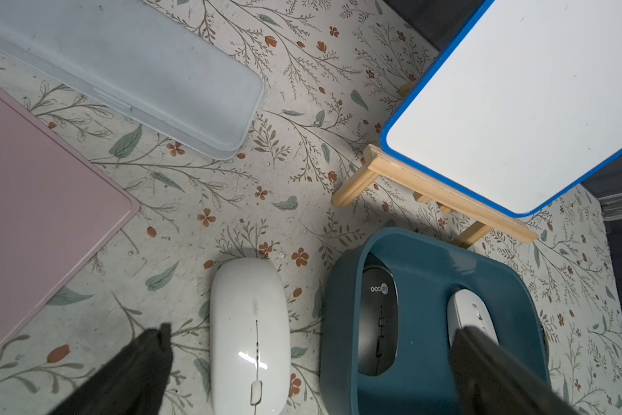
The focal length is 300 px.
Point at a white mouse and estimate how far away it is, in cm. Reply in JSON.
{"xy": [249, 316], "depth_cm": 21.7}
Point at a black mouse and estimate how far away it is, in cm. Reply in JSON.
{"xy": [380, 309], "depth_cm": 27.0}
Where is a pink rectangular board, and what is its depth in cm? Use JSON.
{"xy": [1, 211], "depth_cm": 19.1}
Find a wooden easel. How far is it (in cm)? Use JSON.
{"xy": [380, 164], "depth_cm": 25.4}
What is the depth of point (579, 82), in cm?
22.9
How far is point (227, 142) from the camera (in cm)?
25.5
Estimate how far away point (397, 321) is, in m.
0.282
